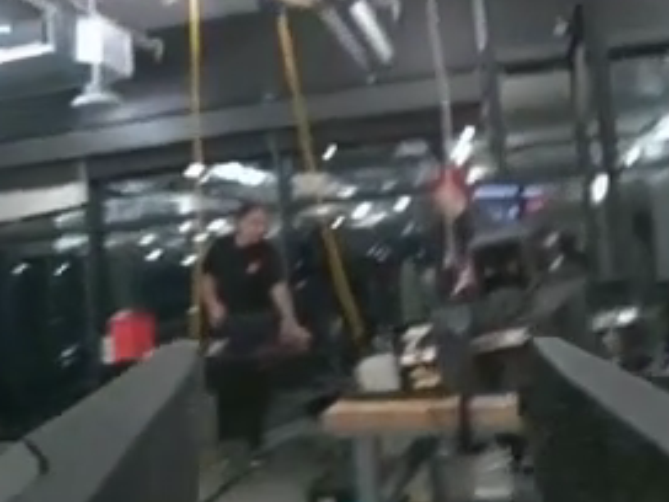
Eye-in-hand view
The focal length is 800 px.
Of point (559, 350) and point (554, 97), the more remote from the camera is point (554, 97).
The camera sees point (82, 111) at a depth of 5.41 m.
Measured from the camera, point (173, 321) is 5.14 m away.
